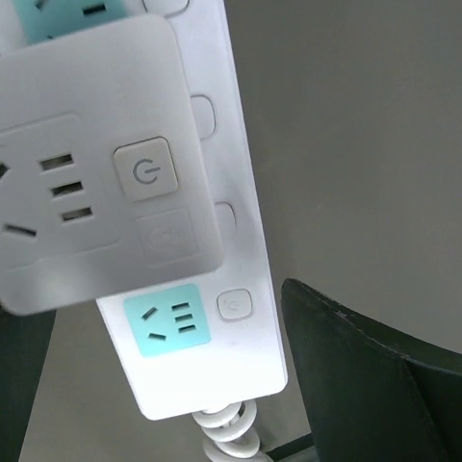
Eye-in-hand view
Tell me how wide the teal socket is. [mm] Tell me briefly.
Maybe 33 mm.

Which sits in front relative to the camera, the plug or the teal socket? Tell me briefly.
The plug is closest.

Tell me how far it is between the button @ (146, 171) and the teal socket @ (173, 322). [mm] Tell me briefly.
It's about 102 mm.

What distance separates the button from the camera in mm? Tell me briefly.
Depth: 84 mm.

